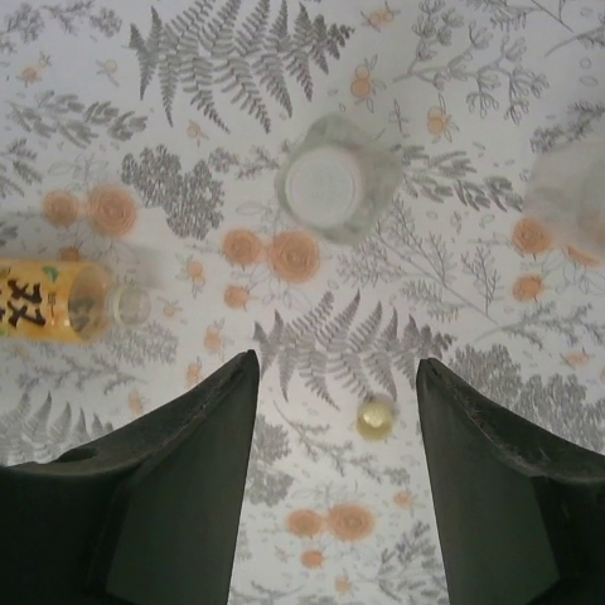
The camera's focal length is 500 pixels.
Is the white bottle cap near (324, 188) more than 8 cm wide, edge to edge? no
